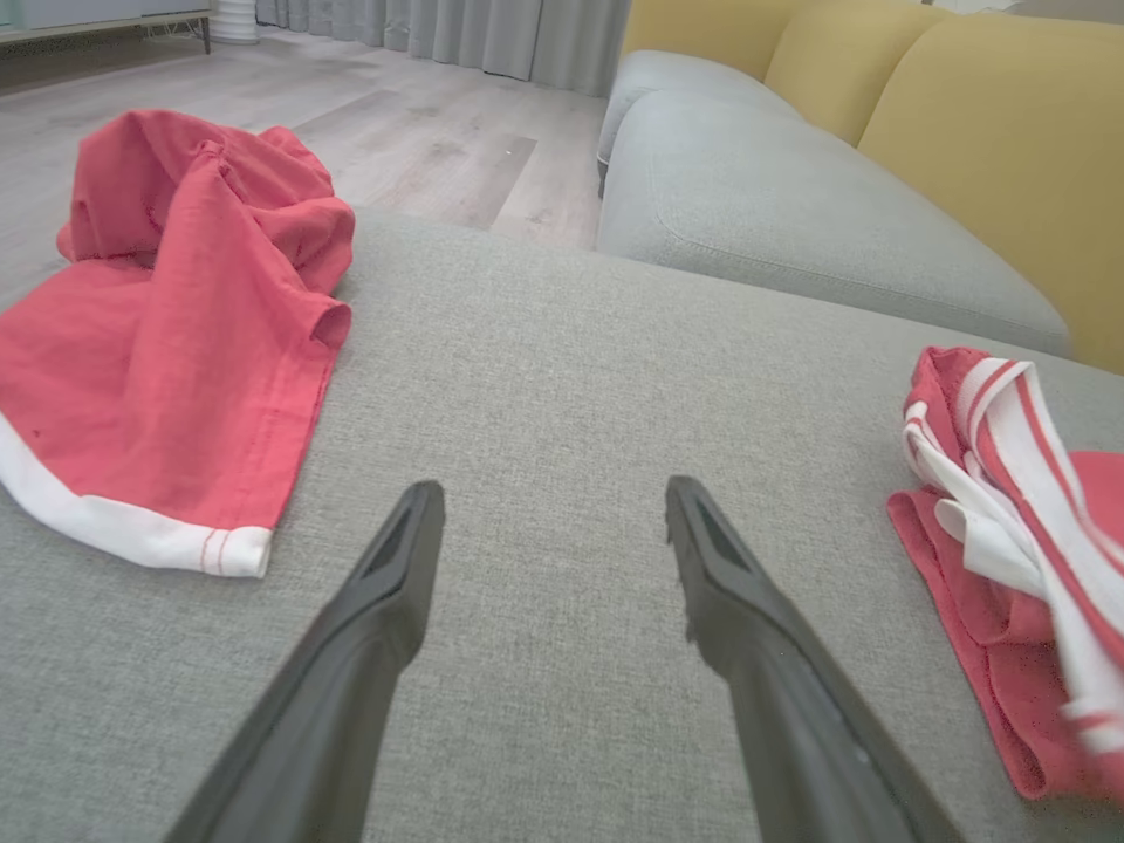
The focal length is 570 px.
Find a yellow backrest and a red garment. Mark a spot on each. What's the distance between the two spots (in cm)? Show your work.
Yellow backrest: at (1099, 138), depth ~ 75.4 cm
Red garment: at (132, 393), depth ~ 19.7 cm
Gap in the image plane ~ 100.0 cm
Depth gap = 75.4 - 19.7 = 55.7 cm
Straight-line distance = sqrt(gap in the image plane**2 + depth gap**2) = sqrt(100.0**2 + 55.7**2) = 114.5 cm
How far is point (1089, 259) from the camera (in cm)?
73.1
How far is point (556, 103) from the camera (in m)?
2.930
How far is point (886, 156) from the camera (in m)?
1.314
